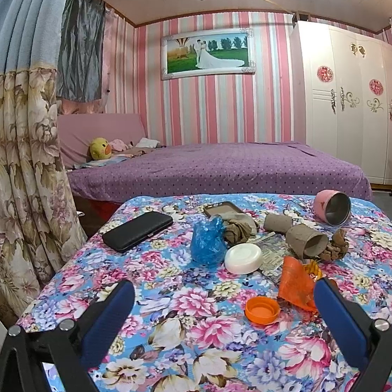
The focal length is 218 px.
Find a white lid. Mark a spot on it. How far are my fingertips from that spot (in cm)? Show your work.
Where the fingertips would meet: at (222, 271), depth: about 13.1 cm
White lid: at (243, 258), depth: about 32.1 cm
Ahead = object depth - fingertip depth = 32.1 - 13.1 = 19.0 cm
Right of the fingertips: about 3.1 cm
Down from the fingertips: about 3.0 cm
Total distance = sqrt(ahead^2 + right^2 + down^2) = sqrt(19.0^2 + 3.1^2 + 3.0^2) = 19.5 cm
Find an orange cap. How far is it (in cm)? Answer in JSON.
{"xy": [262, 310], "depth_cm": 24.6}
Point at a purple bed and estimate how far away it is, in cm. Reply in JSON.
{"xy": [215, 171], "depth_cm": 114.9}
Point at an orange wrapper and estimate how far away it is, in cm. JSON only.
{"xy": [295, 283], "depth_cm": 25.3}
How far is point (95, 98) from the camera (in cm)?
168.2
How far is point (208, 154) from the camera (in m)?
1.658
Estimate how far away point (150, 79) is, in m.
2.654
